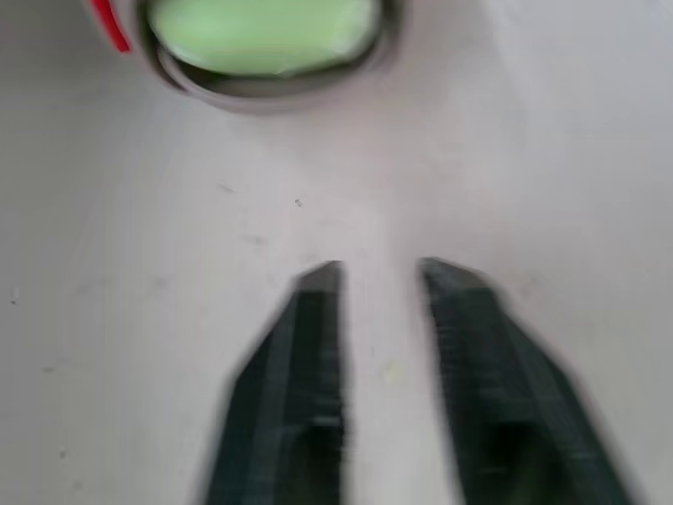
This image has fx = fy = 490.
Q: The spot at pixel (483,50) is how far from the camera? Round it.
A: 6 inches.
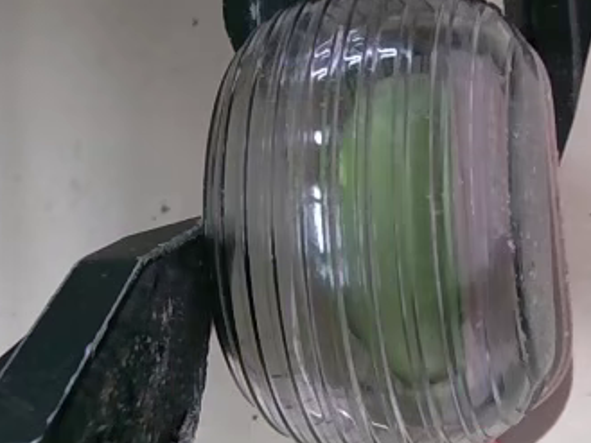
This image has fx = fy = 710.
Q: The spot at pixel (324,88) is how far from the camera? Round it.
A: 4 inches.
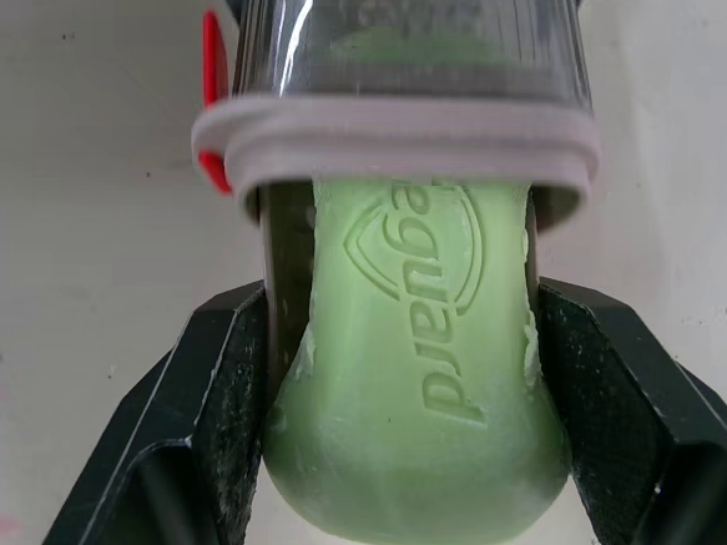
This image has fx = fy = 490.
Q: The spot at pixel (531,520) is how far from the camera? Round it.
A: 3 inches.
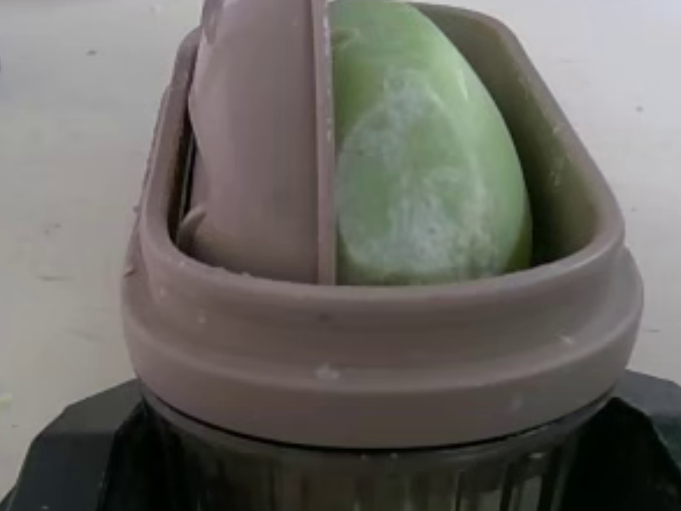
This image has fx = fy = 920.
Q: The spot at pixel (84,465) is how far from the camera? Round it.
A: 3 inches.
